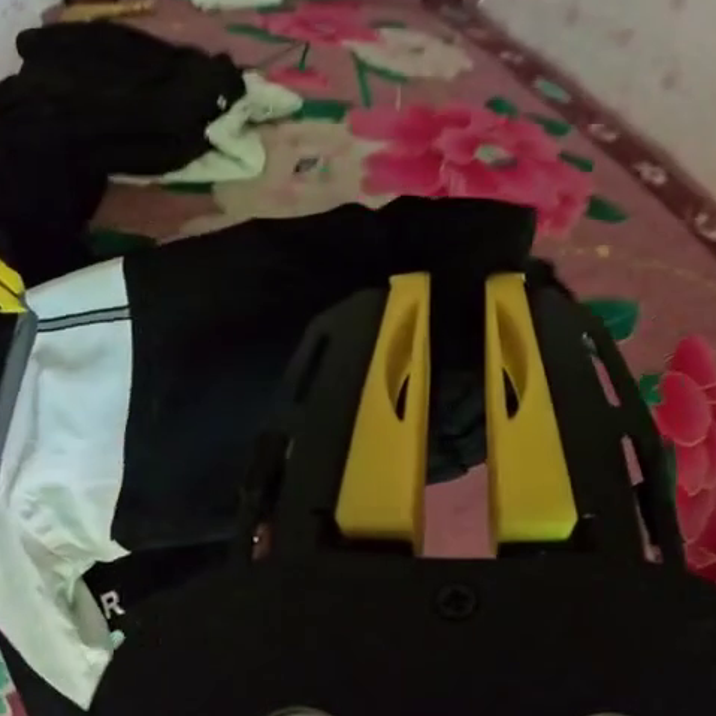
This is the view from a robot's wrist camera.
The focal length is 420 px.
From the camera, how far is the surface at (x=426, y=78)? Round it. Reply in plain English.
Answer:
1.07 metres.
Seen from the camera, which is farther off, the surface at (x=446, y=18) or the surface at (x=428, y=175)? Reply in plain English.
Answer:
The surface at (x=446, y=18) lies farther out.
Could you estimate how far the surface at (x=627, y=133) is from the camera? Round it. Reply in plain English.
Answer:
About 1.11 metres from the camera.
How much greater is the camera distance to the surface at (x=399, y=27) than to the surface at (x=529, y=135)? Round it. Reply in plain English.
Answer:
0.31 metres more distance.
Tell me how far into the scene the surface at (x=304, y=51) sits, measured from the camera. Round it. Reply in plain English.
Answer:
Approximately 1.07 metres.
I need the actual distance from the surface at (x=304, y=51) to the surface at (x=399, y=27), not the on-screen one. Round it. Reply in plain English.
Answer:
Looks like 0.52 metres.
